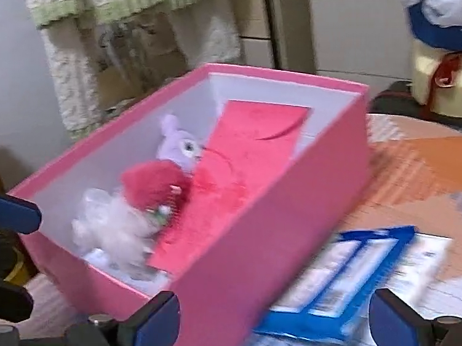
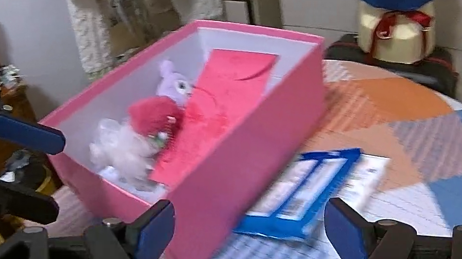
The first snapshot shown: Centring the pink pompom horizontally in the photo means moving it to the right.
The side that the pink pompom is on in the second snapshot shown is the left.
